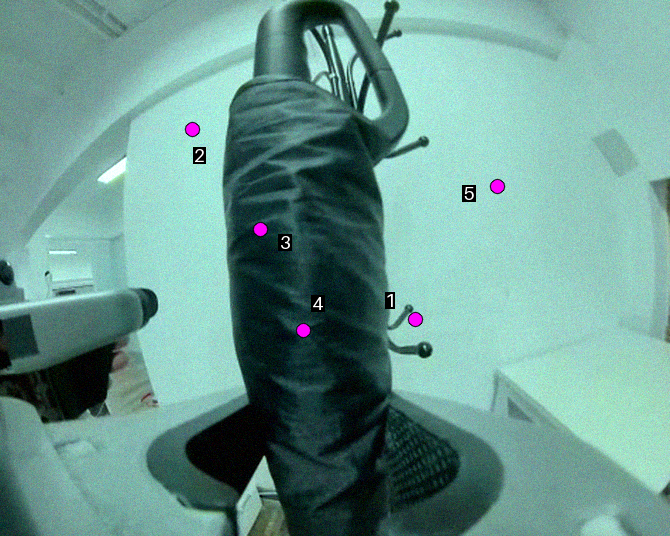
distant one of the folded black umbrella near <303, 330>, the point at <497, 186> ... The point at <497, 186>
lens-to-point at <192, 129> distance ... 77 centimetres
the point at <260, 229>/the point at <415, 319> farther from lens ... The point at <415, 319>
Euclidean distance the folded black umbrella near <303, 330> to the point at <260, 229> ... 3 centimetres
